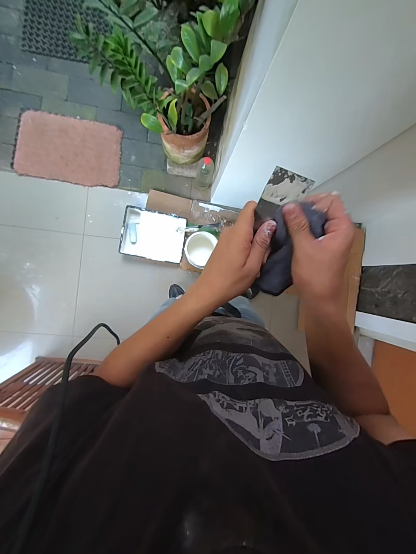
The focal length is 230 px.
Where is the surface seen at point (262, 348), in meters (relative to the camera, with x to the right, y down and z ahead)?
(0.085, 0.113, 0.357)

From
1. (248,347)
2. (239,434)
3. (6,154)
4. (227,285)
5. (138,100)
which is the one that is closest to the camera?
(239,434)

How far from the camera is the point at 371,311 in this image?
4.518ft

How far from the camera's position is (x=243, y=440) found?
0.205m

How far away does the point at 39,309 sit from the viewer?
133.4cm

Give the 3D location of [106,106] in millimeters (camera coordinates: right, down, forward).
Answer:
(-600, -1004, 1336)

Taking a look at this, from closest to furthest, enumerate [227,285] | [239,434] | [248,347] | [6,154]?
[239,434] → [227,285] → [248,347] → [6,154]

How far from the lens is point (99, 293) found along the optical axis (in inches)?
52.52

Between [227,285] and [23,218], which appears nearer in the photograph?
[227,285]

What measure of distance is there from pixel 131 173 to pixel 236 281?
4.498 feet

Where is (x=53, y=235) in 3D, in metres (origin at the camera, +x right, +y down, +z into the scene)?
(-0.886, -0.237, 1.297)

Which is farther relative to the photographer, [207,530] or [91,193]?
[91,193]

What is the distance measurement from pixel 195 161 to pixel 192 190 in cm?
16.4

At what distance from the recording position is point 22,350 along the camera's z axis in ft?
4.663

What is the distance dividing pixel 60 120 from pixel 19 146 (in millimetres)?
270

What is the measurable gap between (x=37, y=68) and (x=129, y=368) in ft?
6.158

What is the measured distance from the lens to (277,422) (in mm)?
225

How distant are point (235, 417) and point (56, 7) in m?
2.203

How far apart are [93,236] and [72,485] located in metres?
1.327

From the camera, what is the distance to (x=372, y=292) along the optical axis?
138.8 centimetres

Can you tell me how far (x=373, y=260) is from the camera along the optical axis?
4.592 ft

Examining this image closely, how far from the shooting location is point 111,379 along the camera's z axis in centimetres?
31.4
